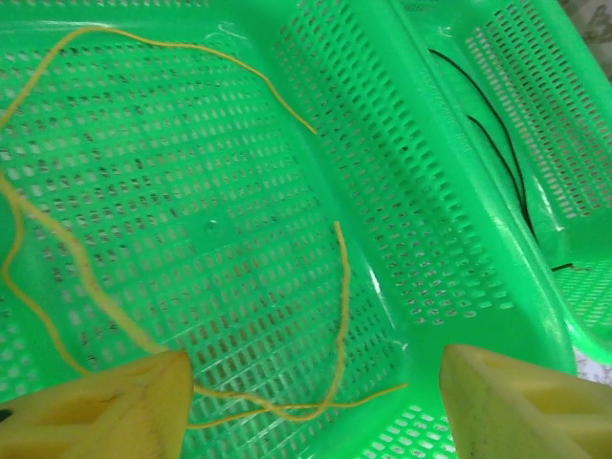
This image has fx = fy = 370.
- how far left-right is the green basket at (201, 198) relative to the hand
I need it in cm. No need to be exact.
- Left by 7 centimetres
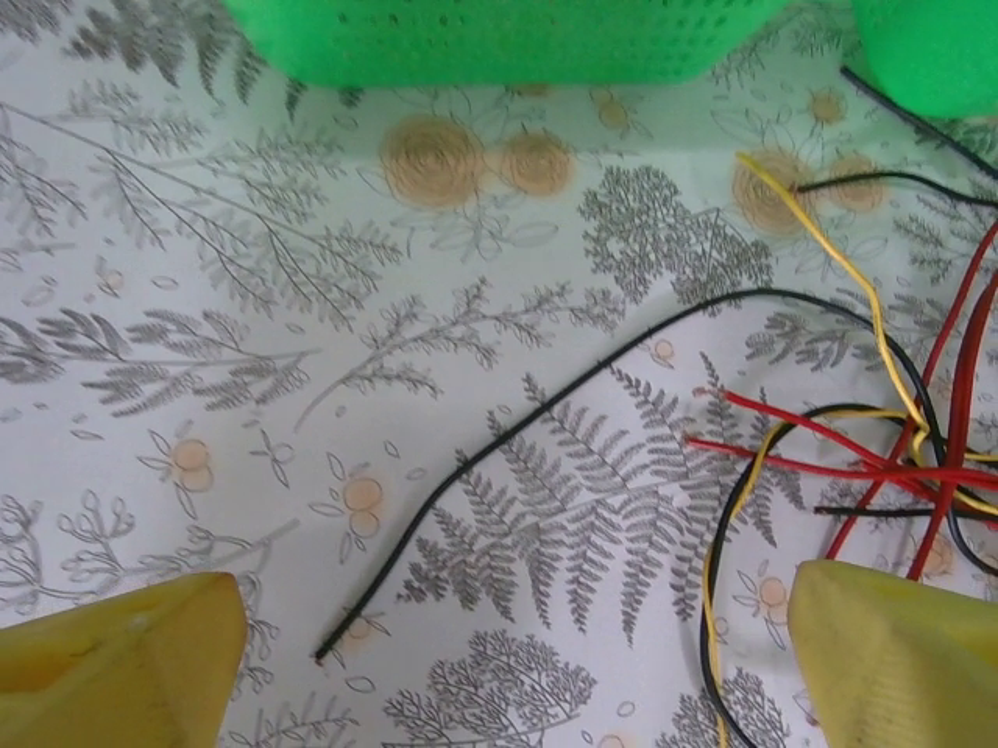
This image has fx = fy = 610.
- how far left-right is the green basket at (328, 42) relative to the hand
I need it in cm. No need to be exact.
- Left by 6 centimetres
